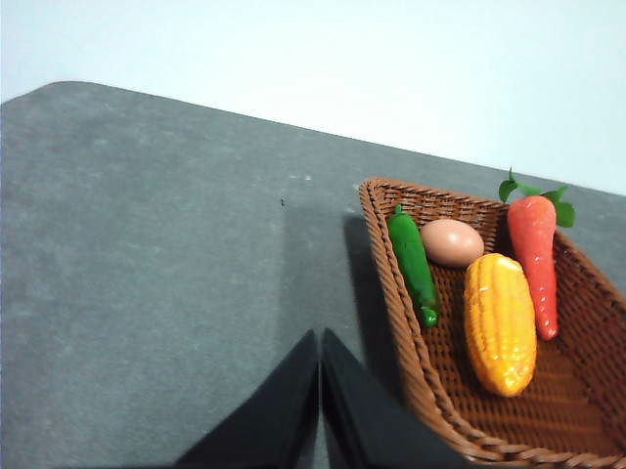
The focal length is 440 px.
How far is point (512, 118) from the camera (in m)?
0.752
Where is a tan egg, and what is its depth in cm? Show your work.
Pixel: (452, 243)
Edge pixels: (452, 219), (452, 266)
Span in the image = 266 - 219 = 47 px
Actual span ≈ 4.3 cm
Depth = focal length × actual span / span in the image = 440 × 4.3 / 47 = 40.3 cm
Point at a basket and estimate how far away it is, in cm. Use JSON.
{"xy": [404, 329], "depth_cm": 24.6}
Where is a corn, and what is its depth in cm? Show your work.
Pixel: (499, 323)
Edge pixels: (465, 328), (534, 322)
Span in the image = √((534 - 465)² + (328 - 322)²) = 69 px
Actual span ≈ 4.6 cm
Depth = focal length × actual span / span in the image = 440 × 4.6 / 69 = 29.3 cm
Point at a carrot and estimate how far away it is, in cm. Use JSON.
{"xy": [537, 265], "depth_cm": 38.4}
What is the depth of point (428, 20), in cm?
66.2
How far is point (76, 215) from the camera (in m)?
0.380
